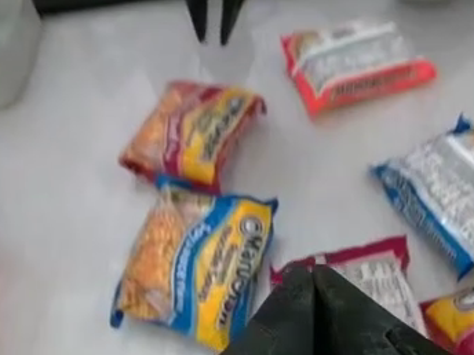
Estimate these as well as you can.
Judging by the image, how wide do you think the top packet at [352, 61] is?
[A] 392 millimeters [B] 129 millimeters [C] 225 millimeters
[B]
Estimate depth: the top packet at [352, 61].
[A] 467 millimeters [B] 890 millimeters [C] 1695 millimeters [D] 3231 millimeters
[A]
